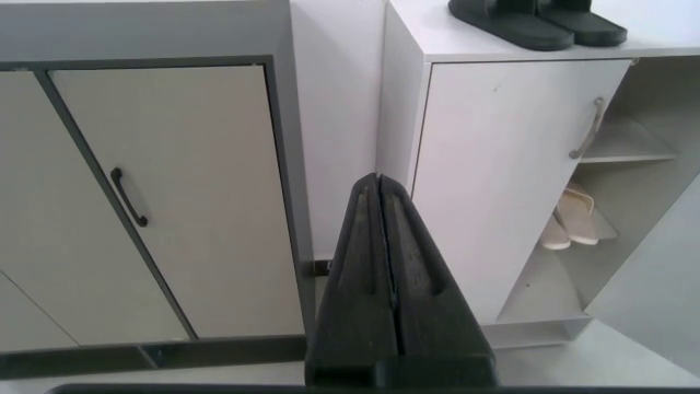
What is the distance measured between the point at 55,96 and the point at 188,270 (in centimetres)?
31.4

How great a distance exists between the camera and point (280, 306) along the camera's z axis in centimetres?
68.5

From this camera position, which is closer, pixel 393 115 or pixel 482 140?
pixel 482 140

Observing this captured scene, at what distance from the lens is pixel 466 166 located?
483 mm

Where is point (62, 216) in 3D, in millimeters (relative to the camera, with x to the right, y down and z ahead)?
(-396, 19, 495)

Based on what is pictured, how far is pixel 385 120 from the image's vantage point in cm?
64.4

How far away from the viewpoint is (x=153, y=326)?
2.288 feet

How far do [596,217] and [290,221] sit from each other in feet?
2.102

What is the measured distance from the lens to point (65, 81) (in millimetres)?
376

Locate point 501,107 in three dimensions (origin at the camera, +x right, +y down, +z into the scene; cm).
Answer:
(18.5, -11.4, 42.7)

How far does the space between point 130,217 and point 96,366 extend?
1.722 ft

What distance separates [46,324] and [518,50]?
89.1 cm

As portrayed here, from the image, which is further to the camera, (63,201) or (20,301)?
(20,301)

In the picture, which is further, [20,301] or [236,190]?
[20,301]

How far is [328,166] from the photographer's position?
0.792 meters

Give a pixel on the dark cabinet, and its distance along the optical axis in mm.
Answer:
(164, 197), 487 mm

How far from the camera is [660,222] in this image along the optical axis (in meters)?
0.613

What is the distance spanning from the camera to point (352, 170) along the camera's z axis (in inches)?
31.62
